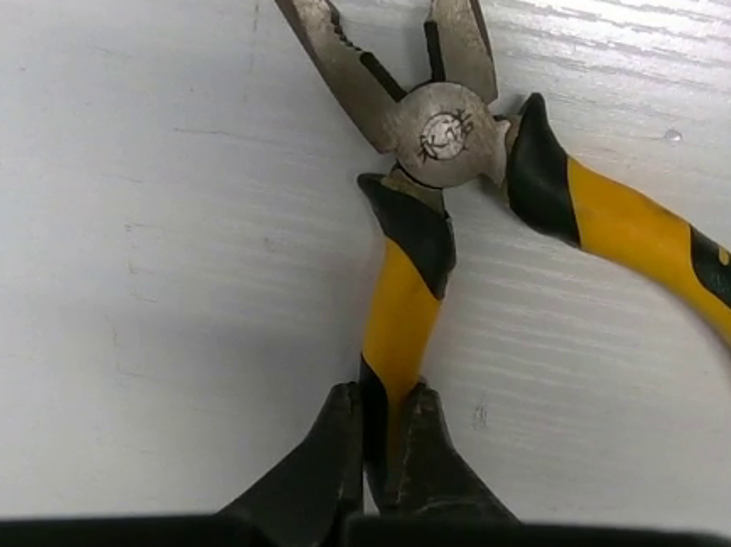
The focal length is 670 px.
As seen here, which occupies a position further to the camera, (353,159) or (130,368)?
(130,368)

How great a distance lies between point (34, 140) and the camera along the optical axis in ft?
0.461

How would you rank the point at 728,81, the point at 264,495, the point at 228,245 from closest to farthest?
the point at 264,495, the point at 728,81, the point at 228,245

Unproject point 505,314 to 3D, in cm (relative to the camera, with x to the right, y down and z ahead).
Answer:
(3.0, 0.9, 14.2)

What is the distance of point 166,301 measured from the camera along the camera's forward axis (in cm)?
14.9

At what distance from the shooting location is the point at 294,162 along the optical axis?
0.447 ft

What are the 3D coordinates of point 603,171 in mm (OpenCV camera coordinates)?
(47, -20, 130)

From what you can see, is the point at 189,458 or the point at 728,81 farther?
the point at 189,458

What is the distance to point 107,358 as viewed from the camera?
0.155 m

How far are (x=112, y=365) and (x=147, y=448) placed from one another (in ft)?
0.075

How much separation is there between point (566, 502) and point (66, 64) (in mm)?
145

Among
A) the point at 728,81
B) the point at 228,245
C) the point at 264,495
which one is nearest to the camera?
the point at 264,495

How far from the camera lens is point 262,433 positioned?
0.157m

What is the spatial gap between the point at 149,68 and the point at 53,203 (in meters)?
0.036

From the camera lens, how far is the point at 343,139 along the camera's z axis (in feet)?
0.439

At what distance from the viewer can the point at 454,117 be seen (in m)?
0.120

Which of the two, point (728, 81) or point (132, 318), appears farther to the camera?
point (132, 318)

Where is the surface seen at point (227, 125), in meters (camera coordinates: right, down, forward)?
(-0.027, -0.029, 0.135)

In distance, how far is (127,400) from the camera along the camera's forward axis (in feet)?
0.518

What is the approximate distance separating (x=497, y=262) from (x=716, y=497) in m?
0.082

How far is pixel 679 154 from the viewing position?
128 mm

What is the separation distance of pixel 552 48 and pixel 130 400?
12.0 cm

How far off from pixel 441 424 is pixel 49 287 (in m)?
0.093
